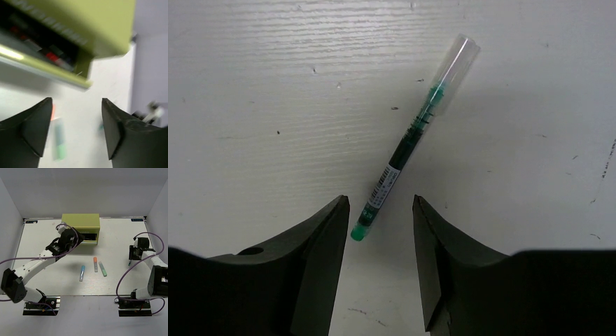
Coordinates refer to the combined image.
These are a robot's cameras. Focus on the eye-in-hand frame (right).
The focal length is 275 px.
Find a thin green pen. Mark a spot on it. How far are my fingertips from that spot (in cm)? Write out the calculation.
Where the fingertips would meet: pixel (380, 202), depth ≈ 14.9 cm
Thin green pen: pixel (409, 150), depth ≈ 16.8 cm
Ahead = object depth − fingertip depth = 16.8 − 14.9 = 1.9 cm
Right of the fingertips ≈ 1.7 cm
Down from the fingertips ≈ -3.0 cm
Total distance = √(ahead² + right² + down²) = √(1.9² + 1.7² + (-3.0)²) = 3.9 cm
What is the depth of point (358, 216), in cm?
18.9
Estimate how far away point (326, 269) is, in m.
0.100
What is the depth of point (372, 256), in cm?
20.0
